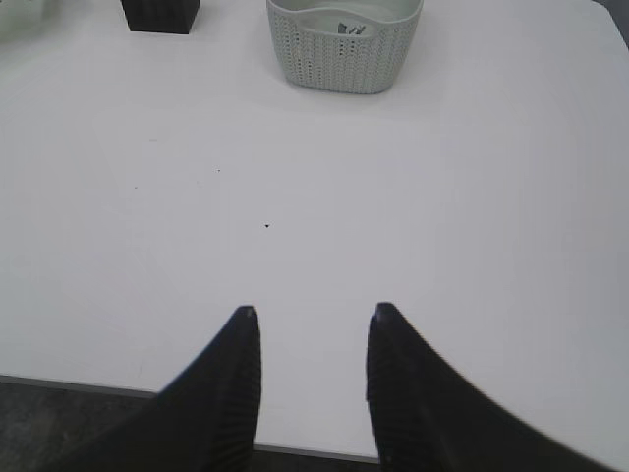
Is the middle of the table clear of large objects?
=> Yes, it's clear.
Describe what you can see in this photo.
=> A mostly bare white tabletop fills the view, with a few small dark specks on it. Along the far edge there are a pale woven-look basket, a black boxy object and part of something pale in the corner. Two dark gripper fingers reach in from the bottom.
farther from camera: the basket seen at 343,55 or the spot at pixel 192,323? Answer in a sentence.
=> Between the basket seen at 343,55 and the spot at pixel 192,323, the more distant from the lens is the basket seen at 343,55.
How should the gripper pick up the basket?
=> Pinch its rim with one finger inside and one outside, then lift it gently while keeping it level.
